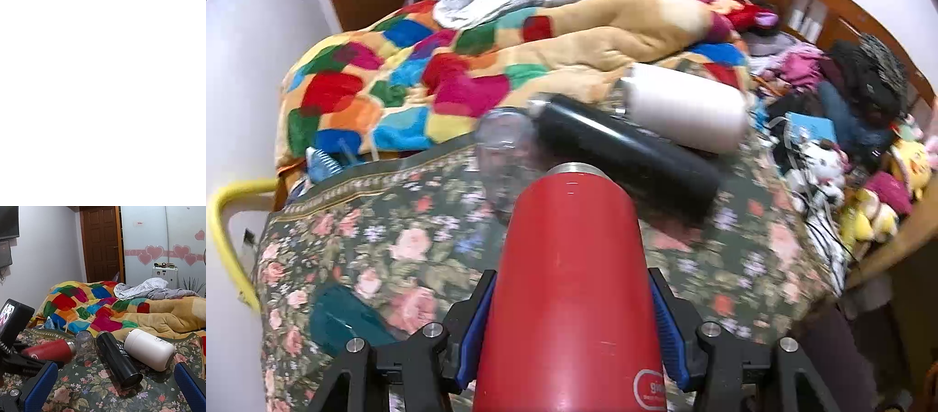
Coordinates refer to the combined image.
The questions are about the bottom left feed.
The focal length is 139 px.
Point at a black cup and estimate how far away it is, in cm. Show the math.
Location: (119, 360)
Edges: (107, 367), (126, 353)
Apparent span = √((126 - 107)² + (367 - 353)²) = 24 px
True span ≈ 6.5 cm
Distance from the camera = focal length × true span / apparent span = 139 × 6.5 / 24 = 37.6 cm
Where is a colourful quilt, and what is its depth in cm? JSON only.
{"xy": [107, 310], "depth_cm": 84.6}
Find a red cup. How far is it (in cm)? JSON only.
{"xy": [47, 352], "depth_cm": 27.2}
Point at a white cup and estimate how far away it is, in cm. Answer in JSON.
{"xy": [148, 349], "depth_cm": 35.2}
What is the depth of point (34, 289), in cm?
158.3
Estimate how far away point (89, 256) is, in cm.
271.7
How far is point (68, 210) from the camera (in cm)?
196.2
